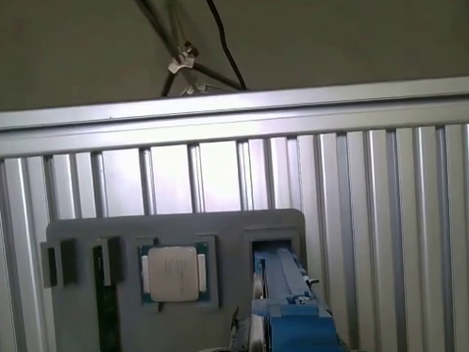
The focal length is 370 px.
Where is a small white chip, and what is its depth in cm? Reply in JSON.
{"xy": [172, 276], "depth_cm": 28.1}
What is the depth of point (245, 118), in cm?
29.6
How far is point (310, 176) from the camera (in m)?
0.299
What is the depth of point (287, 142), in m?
0.298
